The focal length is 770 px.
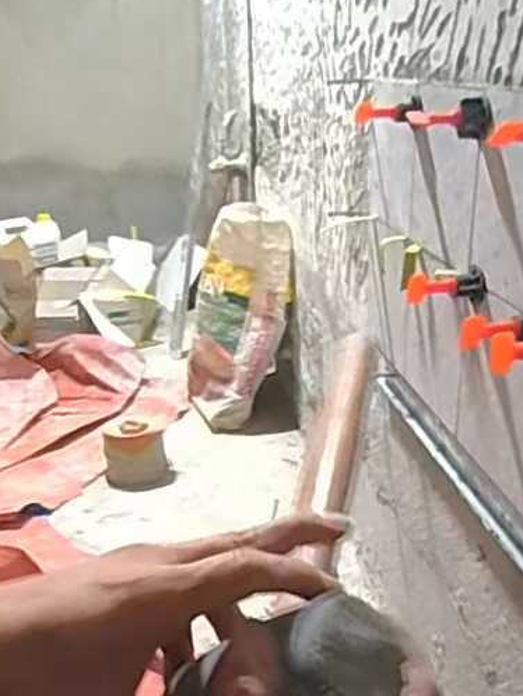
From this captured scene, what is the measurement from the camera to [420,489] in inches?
33.85

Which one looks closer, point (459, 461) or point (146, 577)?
point (146, 577)

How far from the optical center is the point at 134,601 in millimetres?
284

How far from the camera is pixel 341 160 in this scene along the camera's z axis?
1.137m

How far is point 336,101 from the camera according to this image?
3.685 ft

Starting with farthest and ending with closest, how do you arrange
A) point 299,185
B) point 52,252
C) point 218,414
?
point 52,252 → point 218,414 → point 299,185

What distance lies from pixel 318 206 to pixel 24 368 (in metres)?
0.901

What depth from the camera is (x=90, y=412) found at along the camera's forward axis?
173.8 centimetres

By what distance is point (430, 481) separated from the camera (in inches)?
32.48

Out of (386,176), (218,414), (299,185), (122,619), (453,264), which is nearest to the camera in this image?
(122,619)

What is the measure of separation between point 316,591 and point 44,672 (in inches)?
4.30

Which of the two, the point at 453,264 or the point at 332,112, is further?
the point at 332,112

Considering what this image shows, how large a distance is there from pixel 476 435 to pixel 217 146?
5.385 feet

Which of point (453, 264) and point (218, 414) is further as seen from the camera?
point (218, 414)

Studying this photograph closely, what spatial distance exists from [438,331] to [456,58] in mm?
242

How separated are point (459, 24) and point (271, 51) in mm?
959

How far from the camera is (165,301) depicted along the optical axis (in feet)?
7.609

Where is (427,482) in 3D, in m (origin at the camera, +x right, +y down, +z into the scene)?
(0.182, 0.149, 0.838)

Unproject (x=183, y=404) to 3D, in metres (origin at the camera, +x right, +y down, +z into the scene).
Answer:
(-0.171, 0.126, 1.701)

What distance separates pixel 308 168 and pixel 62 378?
0.803 metres

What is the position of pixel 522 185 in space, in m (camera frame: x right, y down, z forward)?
(0.181, -0.112, 0.544)

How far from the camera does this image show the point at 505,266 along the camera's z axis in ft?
1.903

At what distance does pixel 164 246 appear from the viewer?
7.935 feet
